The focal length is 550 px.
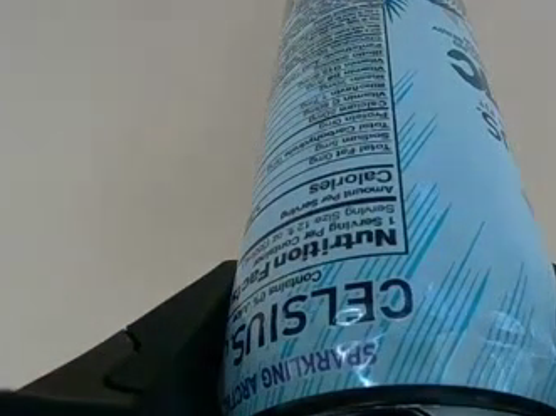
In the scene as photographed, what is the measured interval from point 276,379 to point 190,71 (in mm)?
201

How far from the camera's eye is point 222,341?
0.085m

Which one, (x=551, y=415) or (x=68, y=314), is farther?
(x=68, y=314)

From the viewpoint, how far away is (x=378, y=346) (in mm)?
66

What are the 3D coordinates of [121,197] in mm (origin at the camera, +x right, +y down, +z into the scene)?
(-69, -5, 252)

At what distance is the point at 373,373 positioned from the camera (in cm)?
6.4

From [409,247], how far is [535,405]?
25 millimetres

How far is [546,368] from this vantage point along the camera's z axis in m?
0.067

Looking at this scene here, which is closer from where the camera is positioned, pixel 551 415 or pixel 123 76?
pixel 551 415

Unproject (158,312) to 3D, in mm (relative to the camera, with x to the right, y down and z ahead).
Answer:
(-18, 16, 85)

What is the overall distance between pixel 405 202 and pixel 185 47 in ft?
0.624

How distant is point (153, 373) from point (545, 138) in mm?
235

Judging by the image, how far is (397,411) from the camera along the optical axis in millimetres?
63

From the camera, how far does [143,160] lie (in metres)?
0.252

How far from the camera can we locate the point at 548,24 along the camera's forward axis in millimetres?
236

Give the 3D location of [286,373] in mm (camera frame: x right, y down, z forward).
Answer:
(1, 20, 68)

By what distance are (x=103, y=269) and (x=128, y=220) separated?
2.5 centimetres

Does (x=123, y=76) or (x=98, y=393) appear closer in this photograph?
(x=98, y=393)

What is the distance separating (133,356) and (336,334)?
25 millimetres

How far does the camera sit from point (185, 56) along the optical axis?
246mm

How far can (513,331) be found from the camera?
0.068m
